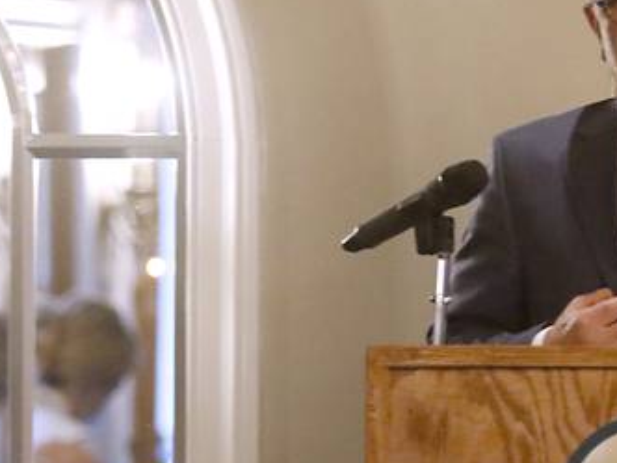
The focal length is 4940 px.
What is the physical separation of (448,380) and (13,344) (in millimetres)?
5715

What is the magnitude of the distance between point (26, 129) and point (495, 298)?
155 inches

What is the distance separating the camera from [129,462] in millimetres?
11898

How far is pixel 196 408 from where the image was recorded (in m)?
11.6

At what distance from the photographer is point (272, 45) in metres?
11.5

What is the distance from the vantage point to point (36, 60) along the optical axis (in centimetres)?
1200

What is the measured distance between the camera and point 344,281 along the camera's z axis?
11.4m

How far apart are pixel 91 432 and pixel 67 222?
1.67ft

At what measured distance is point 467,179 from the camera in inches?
273

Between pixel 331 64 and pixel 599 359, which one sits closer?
pixel 599 359

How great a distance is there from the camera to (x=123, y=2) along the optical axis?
470 inches

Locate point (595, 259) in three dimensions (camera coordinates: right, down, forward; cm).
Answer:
(47, 5, 803)

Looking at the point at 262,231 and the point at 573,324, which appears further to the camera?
the point at 262,231

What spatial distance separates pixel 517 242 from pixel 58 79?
12.9 ft

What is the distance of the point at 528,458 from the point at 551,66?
5.35 metres

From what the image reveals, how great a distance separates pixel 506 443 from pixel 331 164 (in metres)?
5.23

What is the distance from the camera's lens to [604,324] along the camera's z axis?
6.66 meters

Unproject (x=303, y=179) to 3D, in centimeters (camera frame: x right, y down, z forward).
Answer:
(-1, -12, 1141)

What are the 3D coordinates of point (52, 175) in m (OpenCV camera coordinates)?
(-0.62, -0.13, 11.97)

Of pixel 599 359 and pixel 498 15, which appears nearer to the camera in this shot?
pixel 599 359

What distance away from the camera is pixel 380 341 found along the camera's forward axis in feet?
37.0
